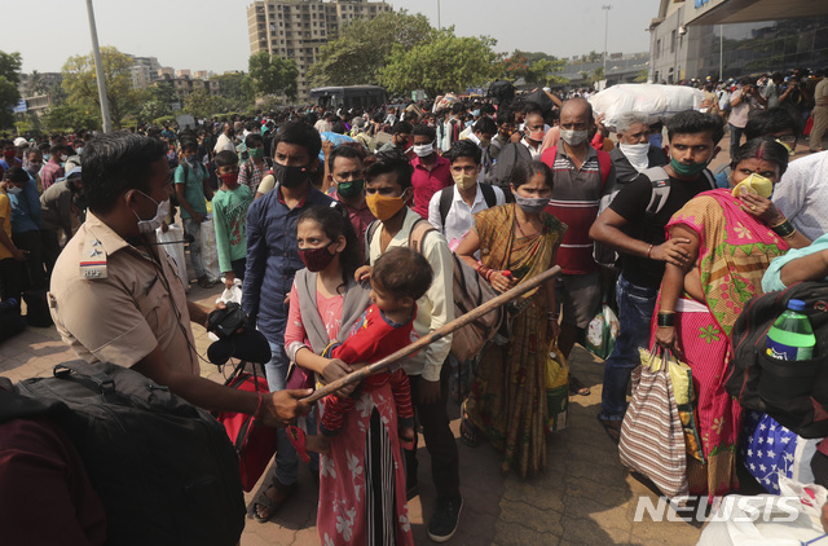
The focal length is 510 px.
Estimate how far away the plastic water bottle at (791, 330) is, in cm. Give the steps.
Edge pixels: (791, 299), (791, 361)
Physical size ~ 22.3 cm
Size in the image = 361 - 299 = 62 px
Distance from the camera = focal length * physical size / size in the image = 510 * 22.3 / 62 = 183.4 cm
